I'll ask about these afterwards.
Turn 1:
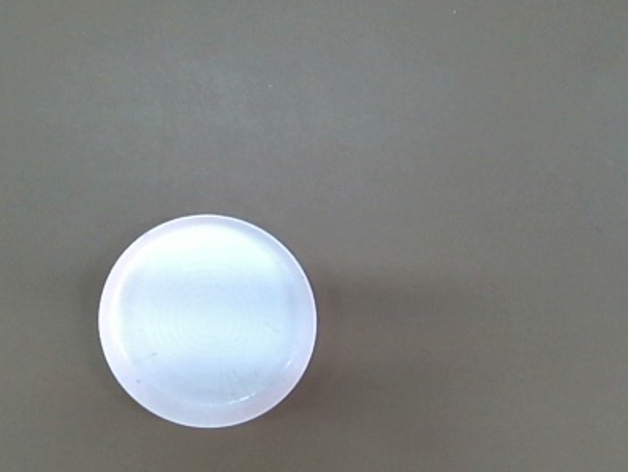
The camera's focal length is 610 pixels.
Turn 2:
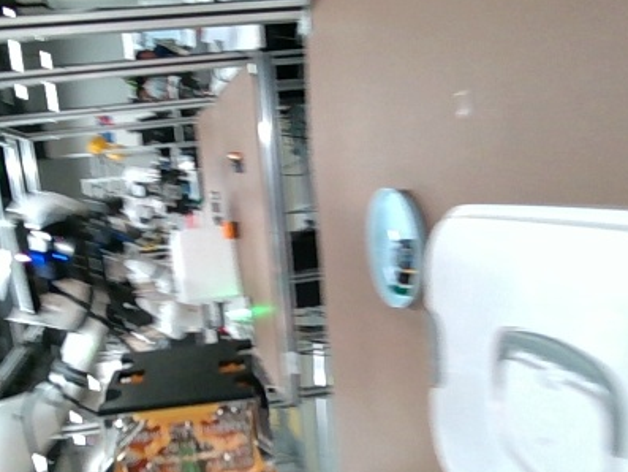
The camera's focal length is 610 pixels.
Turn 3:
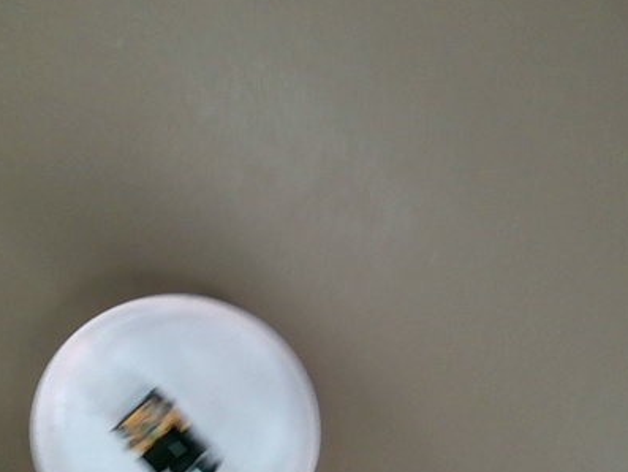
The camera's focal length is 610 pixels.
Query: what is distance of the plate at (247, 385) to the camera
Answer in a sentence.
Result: It's roughly 39.6 centimeters from the lens.
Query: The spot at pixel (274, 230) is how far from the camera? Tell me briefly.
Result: Somewhere near 39.7 centimeters.
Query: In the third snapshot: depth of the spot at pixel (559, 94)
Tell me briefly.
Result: Roughly 41.0 centimeters from the viewpoint.
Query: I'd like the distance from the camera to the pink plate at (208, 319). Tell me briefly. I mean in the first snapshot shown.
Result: 52.3 centimeters.
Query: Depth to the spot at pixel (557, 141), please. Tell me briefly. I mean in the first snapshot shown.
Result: Depth: 54.5 centimeters.
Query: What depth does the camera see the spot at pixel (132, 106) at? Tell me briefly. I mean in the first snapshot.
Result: Looks like 50.7 centimeters.
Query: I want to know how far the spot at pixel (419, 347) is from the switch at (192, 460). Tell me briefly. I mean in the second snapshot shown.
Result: Just about 84.7 centimeters.
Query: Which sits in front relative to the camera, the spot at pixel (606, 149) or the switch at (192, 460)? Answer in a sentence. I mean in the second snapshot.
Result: The switch at (192, 460) is closer to the camera.
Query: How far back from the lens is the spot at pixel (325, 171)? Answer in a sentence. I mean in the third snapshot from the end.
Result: Its depth is about 52.7 centimeters.
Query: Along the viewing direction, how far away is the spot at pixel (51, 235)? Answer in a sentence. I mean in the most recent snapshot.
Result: That's 38.3 centimeters.
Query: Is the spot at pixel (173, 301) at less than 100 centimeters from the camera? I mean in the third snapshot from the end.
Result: yes
